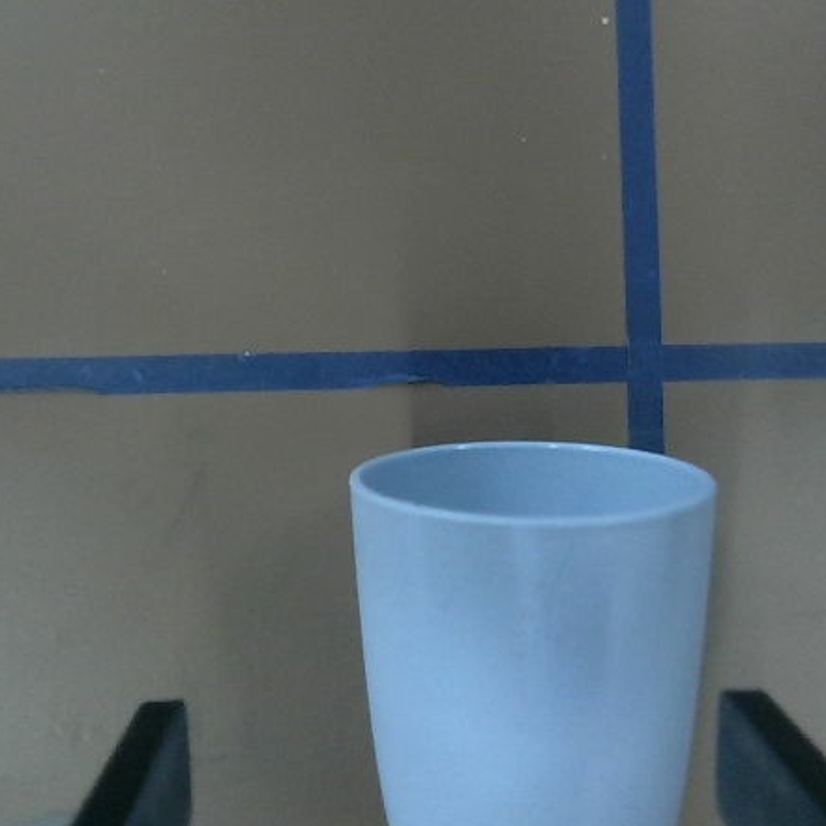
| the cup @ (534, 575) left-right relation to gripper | right |
